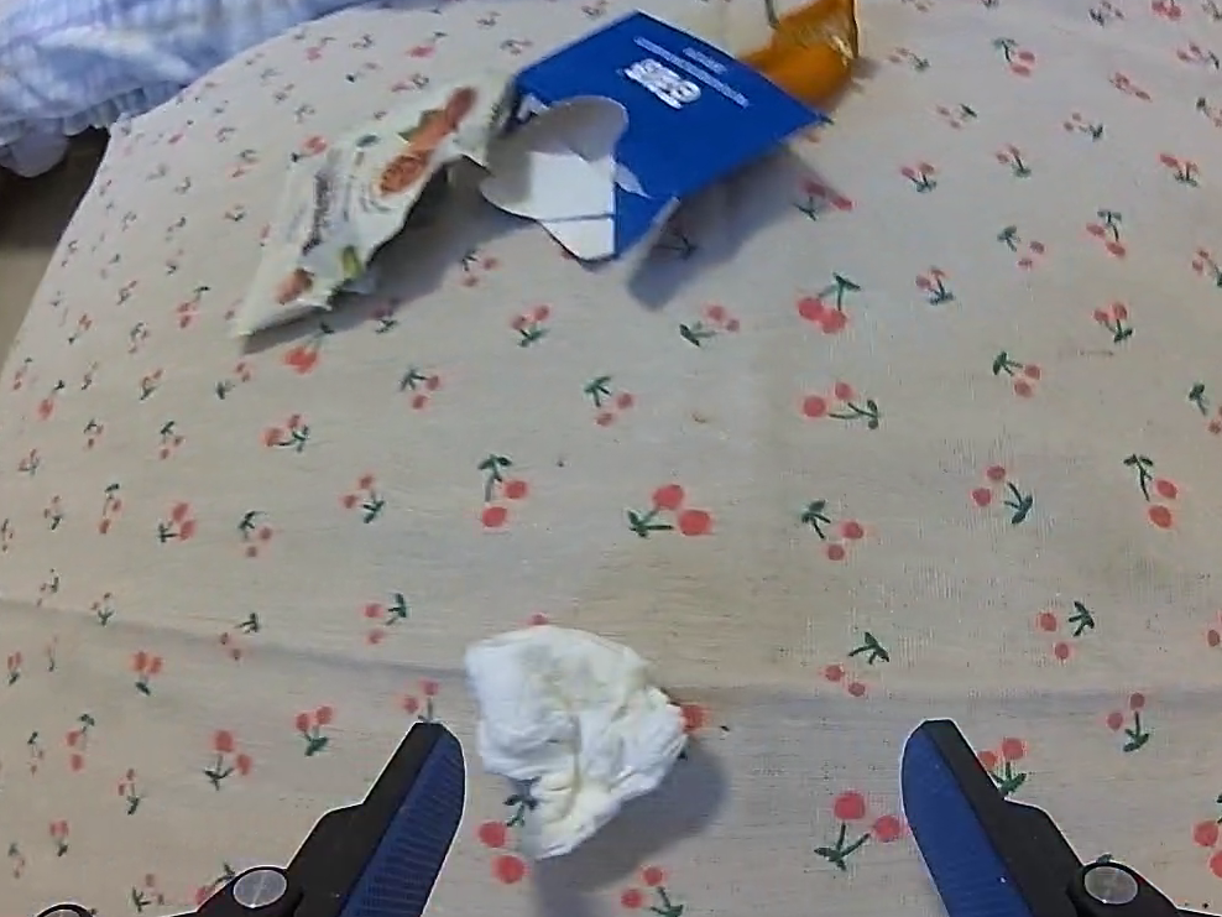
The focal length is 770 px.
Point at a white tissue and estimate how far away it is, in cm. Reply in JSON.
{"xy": [580, 725], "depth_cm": 13.3}
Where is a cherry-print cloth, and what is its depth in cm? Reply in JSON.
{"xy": [1137, 401], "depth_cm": 15.7}
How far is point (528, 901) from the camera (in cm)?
13.9
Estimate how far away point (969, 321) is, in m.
0.171
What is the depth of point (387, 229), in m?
0.186
